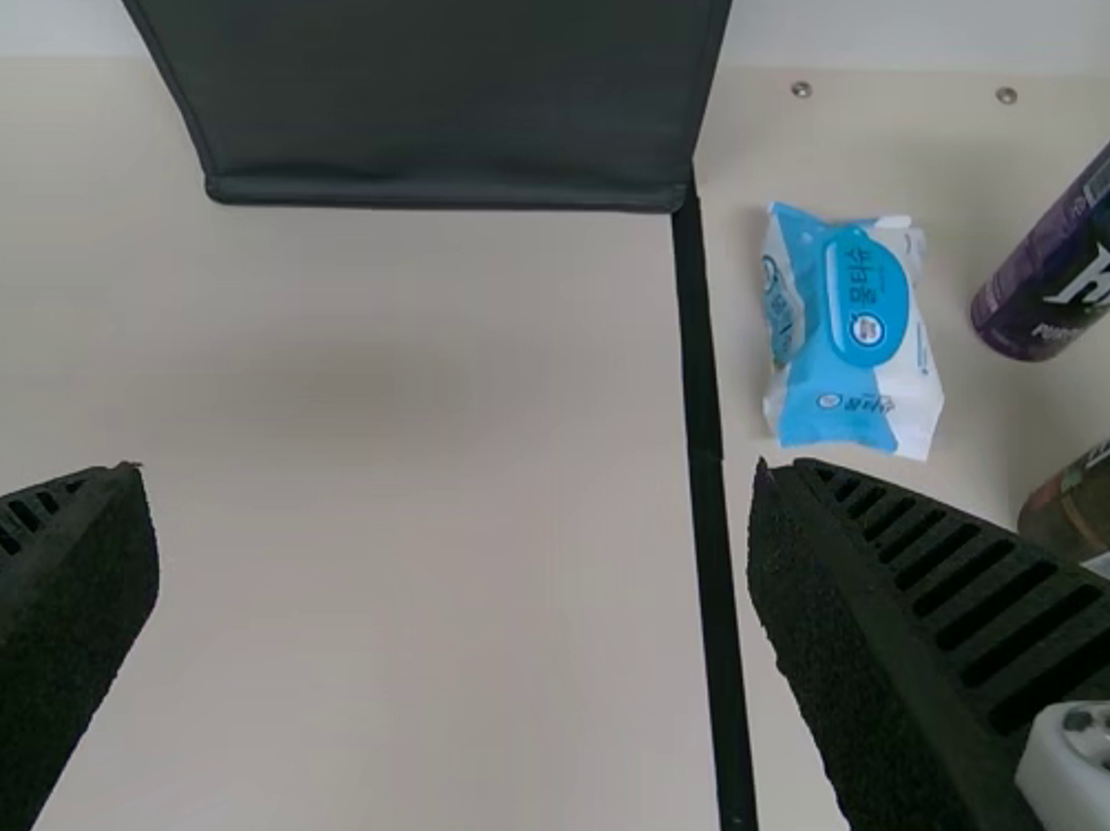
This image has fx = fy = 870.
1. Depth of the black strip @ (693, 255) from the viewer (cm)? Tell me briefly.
Around 53.1cm.
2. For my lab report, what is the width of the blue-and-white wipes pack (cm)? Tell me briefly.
Just about 8.0cm.
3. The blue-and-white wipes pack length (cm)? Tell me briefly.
around 12.0cm
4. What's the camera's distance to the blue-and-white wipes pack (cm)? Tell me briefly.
The camera is 44.0cm from the blue-and-white wipes pack.
